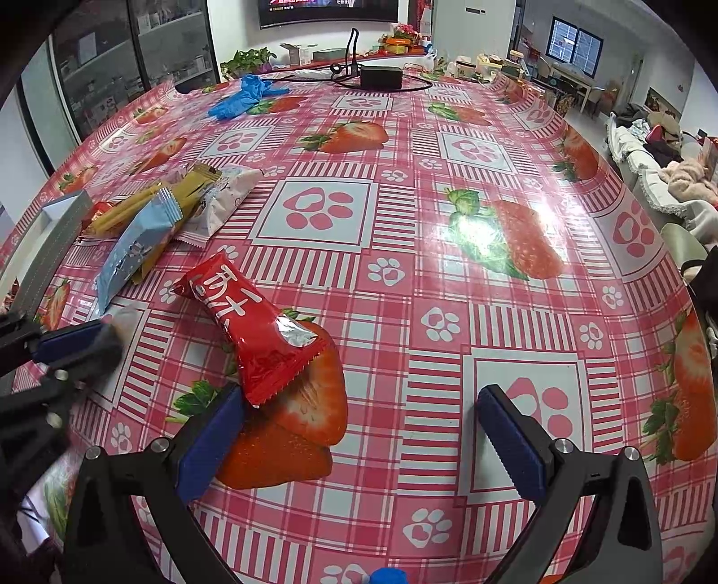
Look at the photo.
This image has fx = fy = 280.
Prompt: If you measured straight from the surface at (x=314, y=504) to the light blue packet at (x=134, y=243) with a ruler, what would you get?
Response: 17.1 cm

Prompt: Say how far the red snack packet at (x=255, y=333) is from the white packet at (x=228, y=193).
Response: 10.7 cm

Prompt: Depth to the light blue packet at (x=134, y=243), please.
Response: 12.3 cm

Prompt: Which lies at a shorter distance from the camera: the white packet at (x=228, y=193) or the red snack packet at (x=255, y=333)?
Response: The red snack packet

